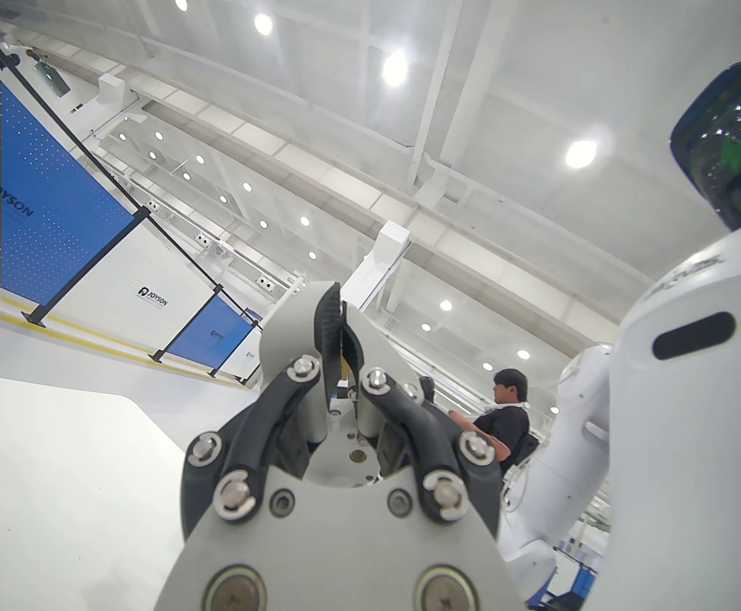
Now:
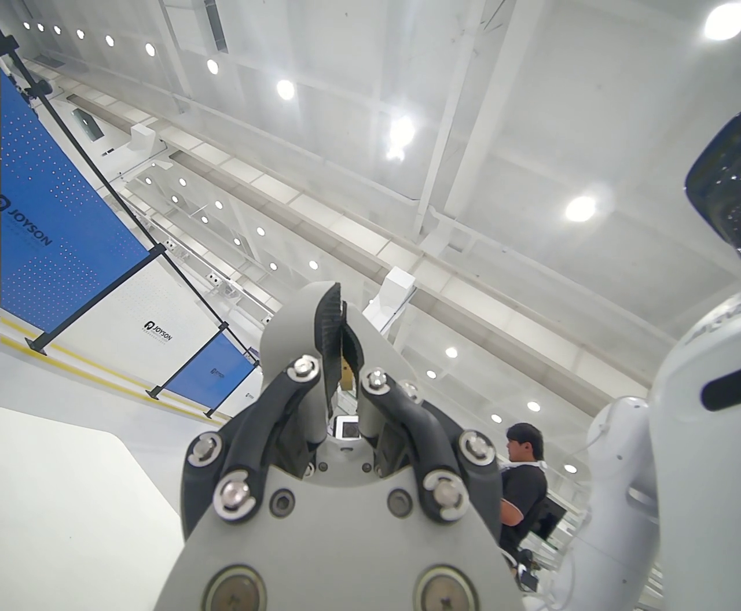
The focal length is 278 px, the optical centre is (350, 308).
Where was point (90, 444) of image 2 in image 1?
[104, 407]
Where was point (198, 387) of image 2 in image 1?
[199, 349]
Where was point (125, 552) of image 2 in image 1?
[149, 498]
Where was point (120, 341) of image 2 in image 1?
[116, 308]
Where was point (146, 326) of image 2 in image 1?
[140, 292]
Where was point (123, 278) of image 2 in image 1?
[110, 244]
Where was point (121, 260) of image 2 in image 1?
[106, 226]
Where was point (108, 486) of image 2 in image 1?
[126, 443]
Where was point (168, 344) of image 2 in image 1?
[164, 309]
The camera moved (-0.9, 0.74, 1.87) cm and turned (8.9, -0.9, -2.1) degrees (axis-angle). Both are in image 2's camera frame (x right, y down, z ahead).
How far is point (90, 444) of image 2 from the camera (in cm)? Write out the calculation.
In image 1: (104, 407)
Lens distortion: too large to triangulate
Depth ≈ 48.1 cm
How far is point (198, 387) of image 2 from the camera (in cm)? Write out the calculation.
In image 1: (199, 349)
Lens distortion: small
With the camera's turn undone = (199, 349) rotated by (-8.9, 0.9, 2.1) degrees = (197, 388)
Shift in x = 197 − 198 = -1 px, too small to triangulate
Depth ≈ 374.4 cm
